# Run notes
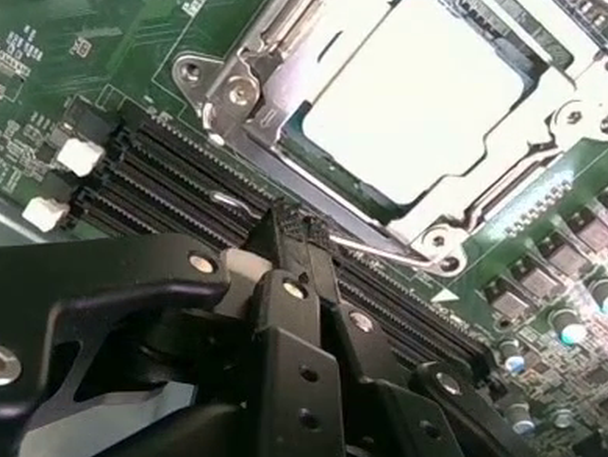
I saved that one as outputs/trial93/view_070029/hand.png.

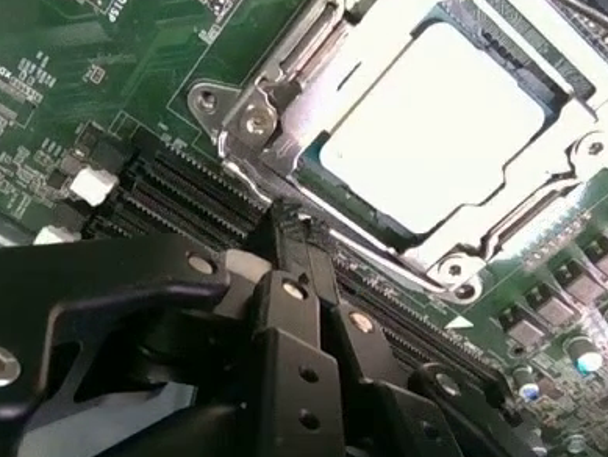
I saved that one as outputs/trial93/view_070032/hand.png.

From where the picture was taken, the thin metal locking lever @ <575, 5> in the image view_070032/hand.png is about 147 millimetres away.
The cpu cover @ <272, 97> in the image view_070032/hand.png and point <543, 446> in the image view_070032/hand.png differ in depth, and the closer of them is the cpu cover @ <272, 97> in the image view_070032/hand.png.
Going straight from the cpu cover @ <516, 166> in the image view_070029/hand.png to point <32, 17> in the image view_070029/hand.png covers 129 millimetres.
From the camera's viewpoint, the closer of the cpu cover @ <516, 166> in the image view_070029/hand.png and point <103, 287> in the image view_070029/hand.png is point <103, 287> in the image view_070029/hand.png.
